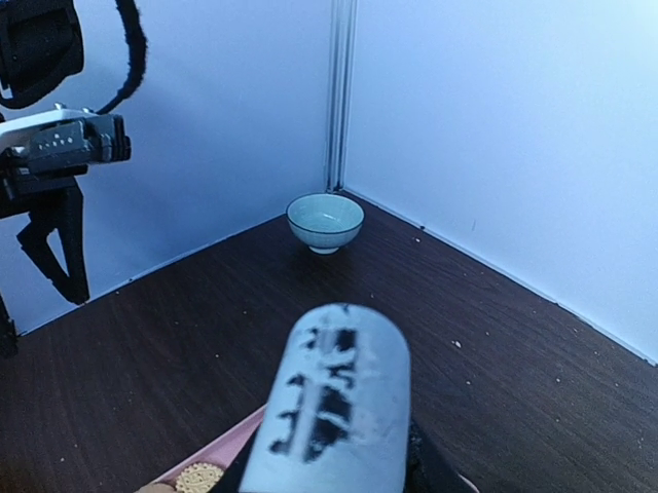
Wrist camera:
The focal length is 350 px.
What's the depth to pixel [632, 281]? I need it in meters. Approximately 0.368 m
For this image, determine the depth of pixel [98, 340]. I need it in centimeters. Approximately 34.5 cm
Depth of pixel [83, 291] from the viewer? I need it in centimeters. Approximately 19.9 cm
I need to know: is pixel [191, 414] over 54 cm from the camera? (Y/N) N
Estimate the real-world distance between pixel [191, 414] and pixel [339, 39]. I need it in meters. Approximately 0.610 m
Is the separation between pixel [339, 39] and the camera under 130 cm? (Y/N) Y
